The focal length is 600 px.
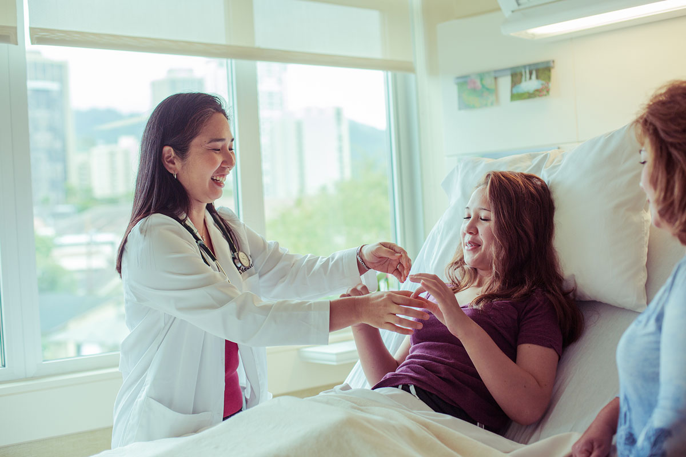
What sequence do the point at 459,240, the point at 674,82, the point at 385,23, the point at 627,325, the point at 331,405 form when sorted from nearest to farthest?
1. the point at 674,82
2. the point at 331,405
3. the point at 627,325
4. the point at 459,240
5. the point at 385,23

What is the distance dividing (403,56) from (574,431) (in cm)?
192

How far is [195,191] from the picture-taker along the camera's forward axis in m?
1.62

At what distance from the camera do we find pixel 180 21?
2242 millimetres

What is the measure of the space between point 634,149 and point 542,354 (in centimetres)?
60

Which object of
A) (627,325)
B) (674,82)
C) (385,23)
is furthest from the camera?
(385,23)

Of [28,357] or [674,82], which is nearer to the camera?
[674,82]

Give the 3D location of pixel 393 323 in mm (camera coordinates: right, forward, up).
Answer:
(113, 1358, -215)

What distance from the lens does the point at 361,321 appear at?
1394 mm

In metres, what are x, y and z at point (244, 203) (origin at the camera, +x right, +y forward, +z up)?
(-0.41, 2.49, 0.11)

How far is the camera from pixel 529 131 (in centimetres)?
248

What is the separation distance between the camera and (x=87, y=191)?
225 cm

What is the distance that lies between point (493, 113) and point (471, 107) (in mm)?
105

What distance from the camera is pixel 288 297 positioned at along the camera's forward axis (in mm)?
1944

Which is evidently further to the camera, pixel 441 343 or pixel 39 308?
pixel 39 308

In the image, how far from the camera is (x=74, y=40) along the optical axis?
80.9 inches

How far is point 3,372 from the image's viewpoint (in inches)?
81.9

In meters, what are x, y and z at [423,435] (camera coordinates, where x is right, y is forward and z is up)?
(0.15, 1.14, -0.39)

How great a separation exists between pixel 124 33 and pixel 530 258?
159cm

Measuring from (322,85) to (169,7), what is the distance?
0.80 meters

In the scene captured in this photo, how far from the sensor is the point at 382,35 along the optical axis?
8.96 feet

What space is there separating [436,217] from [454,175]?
86 cm

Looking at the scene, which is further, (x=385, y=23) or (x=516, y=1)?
(x=385, y=23)
